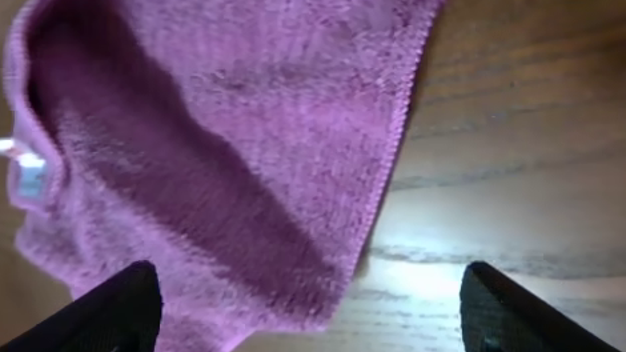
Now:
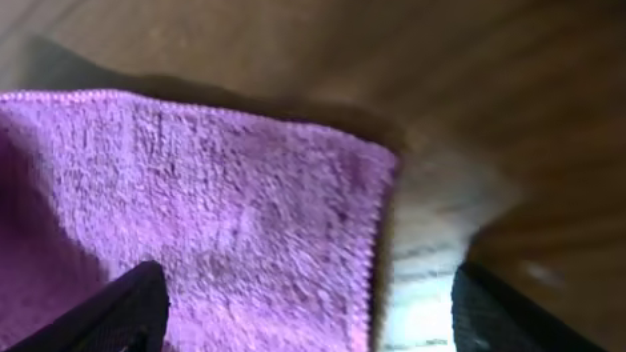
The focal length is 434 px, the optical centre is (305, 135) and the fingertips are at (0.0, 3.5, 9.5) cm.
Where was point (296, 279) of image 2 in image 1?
[360, 71]
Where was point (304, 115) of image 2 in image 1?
out of view
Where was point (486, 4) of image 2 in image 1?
out of view
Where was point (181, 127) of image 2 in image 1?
out of view
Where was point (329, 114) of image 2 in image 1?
out of view
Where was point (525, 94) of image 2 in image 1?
out of view
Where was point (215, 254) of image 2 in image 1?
[285, 64]
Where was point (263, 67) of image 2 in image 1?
out of view
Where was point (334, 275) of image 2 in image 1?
[391, 67]
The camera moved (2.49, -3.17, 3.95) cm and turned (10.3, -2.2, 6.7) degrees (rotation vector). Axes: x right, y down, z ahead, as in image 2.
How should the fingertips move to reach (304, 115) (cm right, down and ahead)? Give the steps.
Same point in image 1: out of view, so can't triangulate
Depth ≈ 11.1 cm
Right of the camera = (x - centre x) · depth / focal length = (304 - 305) · 11.1 / 434 = 0.0 cm
Down from the camera = (y - centre y) · depth / focal length = (115 - 135) · 11.1 / 434 = -0.5 cm
Offset = (right, down, depth) - fingertips = (0.0, -0.5, 11.1) - (0.0, 3.5, 9.5) = (0.0, -4.0, 1.6) cm
Between the fingers? no
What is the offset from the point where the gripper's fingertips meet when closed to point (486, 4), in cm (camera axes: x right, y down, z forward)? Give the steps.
Same point in image 1: out of view, so can't triangulate
Depth ≈ 8.5 cm
Right of the camera = (x - centre x) · depth / focal length = (486 - 305) · 8.5 / 434 = 3.5 cm
Down from the camera = (y - centre y) · depth / focal length = (4 - 135) · 8.5 / 434 = -2.6 cm
Offset = (right, down, depth) - fingertips = (3.5, -2.6, 8.5) - (0.0, 3.5, 9.5) = (3.5, -6.1, -1.0) cm
Between the fingers? no
